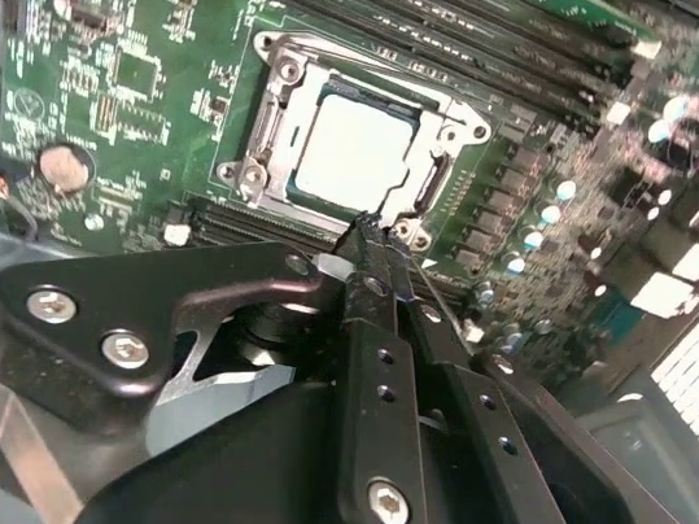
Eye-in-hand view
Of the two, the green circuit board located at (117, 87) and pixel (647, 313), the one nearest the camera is the green circuit board located at (117, 87).
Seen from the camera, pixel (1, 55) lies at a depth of 0.212m.
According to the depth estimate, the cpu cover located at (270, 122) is 0.209m from the camera.
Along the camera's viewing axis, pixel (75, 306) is 0.071m out.
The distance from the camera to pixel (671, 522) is 0.087m.
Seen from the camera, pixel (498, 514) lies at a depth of 0.069m.
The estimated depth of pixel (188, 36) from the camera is 0.198m.
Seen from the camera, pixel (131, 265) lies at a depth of 0.084m.
